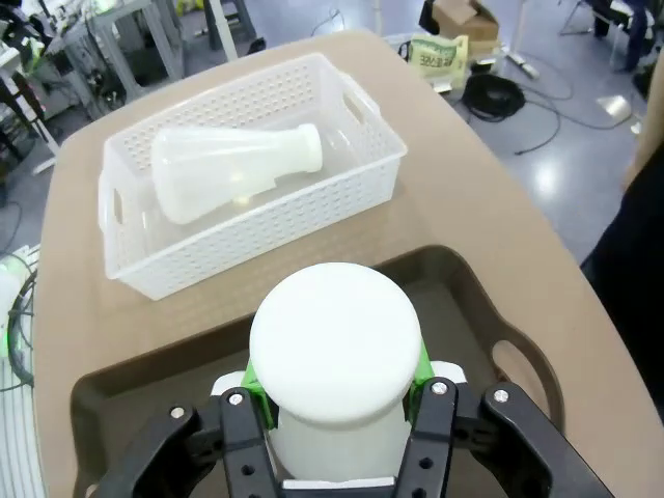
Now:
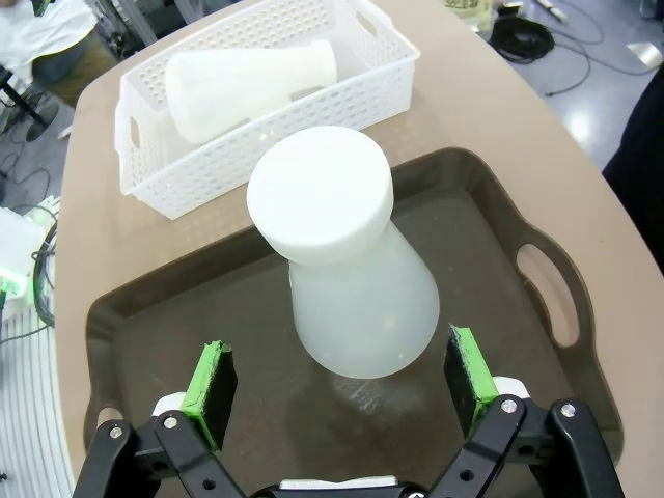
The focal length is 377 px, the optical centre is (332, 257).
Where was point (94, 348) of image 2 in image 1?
[79, 425]
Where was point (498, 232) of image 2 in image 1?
[475, 327]
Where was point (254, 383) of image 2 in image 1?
hidden
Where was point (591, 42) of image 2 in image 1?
[561, 97]
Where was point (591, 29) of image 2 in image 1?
[562, 85]
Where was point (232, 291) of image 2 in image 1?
hidden
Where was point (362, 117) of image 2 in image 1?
[346, 208]
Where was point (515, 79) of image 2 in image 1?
[494, 165]
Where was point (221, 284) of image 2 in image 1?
[206, 372]
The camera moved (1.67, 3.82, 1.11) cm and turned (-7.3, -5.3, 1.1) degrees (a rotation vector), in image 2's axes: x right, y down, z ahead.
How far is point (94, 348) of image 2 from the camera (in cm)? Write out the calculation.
Match in image 1: (79, 425)
Lens distortion: too large to triangulate
Depth ≈ 29.9 cm
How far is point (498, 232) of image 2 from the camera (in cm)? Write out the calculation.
Match in image 1: (475, 327)
Lens distortion: too large to triangulate
Depth ≈ 28.0 cm
